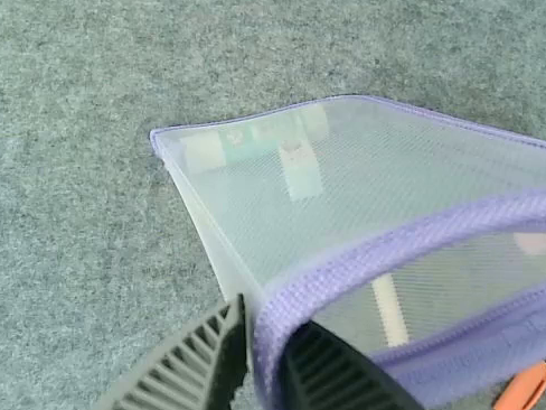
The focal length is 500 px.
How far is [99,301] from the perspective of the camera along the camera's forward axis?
28.3 centimetres

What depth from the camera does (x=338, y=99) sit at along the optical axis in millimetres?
310

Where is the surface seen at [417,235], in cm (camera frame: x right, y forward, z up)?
(3.4, 11.6, -0.7)

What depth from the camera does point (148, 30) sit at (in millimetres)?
313

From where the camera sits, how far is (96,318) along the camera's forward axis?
28.2 centimetres

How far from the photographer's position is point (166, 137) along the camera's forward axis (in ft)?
0.97

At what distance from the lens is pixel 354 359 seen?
10.7 cm

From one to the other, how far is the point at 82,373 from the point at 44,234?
80mm

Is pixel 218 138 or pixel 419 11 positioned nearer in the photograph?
pixel 218 138

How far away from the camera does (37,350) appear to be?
0.28m

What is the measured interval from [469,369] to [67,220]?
234mm

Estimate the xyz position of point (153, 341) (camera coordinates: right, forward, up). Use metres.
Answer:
(-0.066, 0.280, -0.076)

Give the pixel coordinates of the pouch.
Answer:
(379,208)

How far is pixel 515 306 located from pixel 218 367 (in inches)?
3.42

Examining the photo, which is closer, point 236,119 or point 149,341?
point 149,341

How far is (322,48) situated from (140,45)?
0.11 meters

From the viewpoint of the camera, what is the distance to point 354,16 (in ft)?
1.05

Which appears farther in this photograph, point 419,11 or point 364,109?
point 419,11
